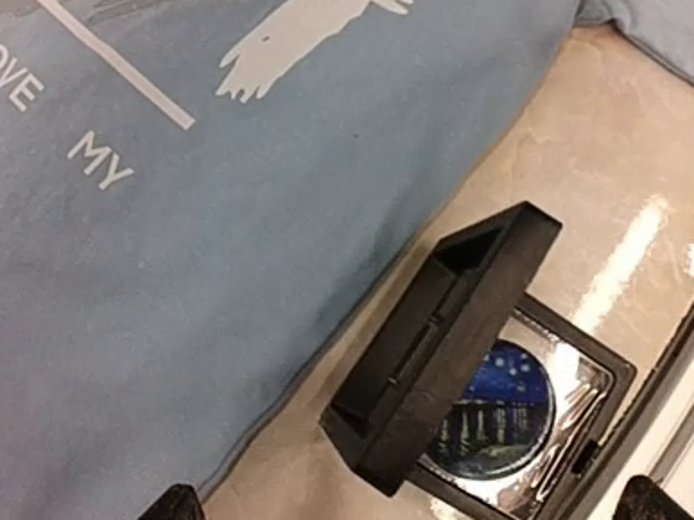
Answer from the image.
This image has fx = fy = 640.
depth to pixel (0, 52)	207 mm
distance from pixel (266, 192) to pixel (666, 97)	158 mm
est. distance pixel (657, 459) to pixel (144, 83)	222 mm
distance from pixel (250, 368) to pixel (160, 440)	37 mm
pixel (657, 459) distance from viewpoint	196 mm
